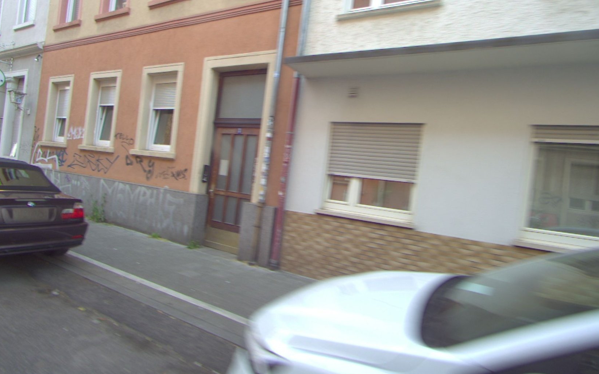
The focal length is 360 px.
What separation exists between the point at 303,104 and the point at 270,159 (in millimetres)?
1077

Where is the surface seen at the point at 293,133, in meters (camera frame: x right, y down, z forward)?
(-0.10, -0.86, 6.04)

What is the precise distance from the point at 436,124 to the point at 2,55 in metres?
14.5

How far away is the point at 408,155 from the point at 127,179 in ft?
21.3

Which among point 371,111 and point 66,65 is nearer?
point 371,111

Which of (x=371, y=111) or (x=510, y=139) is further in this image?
(x=371, y=111)

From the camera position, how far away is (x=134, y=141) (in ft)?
27.7

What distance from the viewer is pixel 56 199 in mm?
4676

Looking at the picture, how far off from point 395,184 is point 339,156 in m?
0.97

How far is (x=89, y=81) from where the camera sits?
9.61m

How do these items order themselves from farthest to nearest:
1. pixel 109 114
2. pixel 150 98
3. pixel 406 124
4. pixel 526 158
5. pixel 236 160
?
pixel 109 114 → pixel 150 98 → pixel 236 160 → pixel 406 124 → pixel 526 158

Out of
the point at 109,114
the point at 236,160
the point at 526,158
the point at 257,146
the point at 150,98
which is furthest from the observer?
the point at 109,114

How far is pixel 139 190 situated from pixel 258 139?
3189mm

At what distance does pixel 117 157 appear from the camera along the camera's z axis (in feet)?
28.7

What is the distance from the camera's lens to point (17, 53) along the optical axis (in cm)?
1180

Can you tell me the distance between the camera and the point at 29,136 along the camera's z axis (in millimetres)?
11219

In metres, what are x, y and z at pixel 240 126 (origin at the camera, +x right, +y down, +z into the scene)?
(-1.16, -1.13, 7.04)

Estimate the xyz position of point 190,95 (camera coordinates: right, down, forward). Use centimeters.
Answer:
(-227, -184, 754)

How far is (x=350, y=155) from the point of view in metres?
5.66

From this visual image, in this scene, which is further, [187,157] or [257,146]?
[187,157]

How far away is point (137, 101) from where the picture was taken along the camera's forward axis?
8486 mm

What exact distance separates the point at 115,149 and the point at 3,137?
730 centimetres

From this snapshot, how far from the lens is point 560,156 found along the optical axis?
14.9 feet
